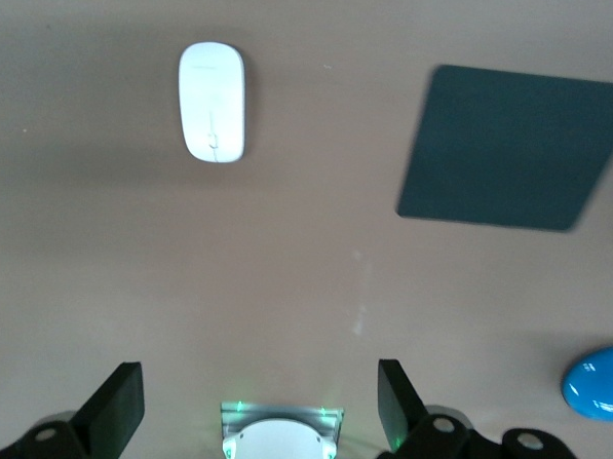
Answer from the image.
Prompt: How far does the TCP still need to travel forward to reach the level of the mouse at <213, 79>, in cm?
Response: About 21.0cm along the axis.

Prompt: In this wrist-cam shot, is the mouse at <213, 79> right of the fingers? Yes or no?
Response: no

